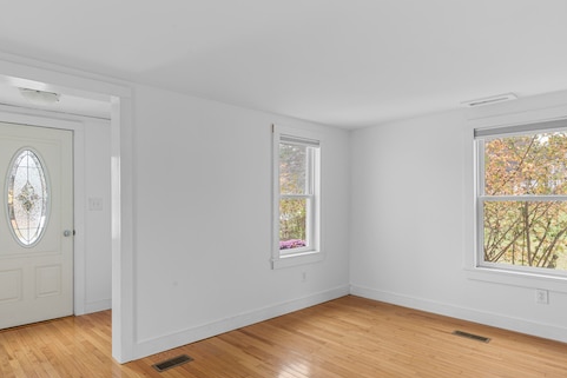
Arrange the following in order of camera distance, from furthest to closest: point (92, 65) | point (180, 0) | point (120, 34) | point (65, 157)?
1. point (65, 157)
2. point (92, 65)
3. point (120, 34)
4. point (180, 0)

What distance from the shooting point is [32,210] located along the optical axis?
4.17 m

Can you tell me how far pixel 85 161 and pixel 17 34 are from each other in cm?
248

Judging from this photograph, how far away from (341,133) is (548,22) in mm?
3235

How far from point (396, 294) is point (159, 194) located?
329 centimetres

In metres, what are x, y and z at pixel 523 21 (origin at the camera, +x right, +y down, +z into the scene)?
(1.36, -0.95, 2.28)

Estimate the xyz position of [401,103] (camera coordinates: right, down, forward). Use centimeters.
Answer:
(123, -90, 413)

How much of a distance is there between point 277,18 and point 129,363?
2.88 metres

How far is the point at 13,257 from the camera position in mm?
4010

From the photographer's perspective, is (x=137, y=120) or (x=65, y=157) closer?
(x=137, y=120)

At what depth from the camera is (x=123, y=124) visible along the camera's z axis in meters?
3.20

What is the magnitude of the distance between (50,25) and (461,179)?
414cm

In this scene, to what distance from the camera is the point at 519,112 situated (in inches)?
159

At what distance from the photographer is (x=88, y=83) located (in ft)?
9.81

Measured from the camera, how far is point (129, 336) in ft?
10.5

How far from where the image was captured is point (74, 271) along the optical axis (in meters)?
4.44

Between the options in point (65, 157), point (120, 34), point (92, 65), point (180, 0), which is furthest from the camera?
point (65, 157)

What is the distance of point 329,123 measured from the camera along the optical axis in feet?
16.6

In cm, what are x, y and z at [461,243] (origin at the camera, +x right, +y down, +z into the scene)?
(200, 61, 447)

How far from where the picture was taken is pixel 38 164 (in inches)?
165

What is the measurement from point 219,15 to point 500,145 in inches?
137

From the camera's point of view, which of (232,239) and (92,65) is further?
(232,239)

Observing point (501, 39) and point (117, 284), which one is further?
point (117, 284)
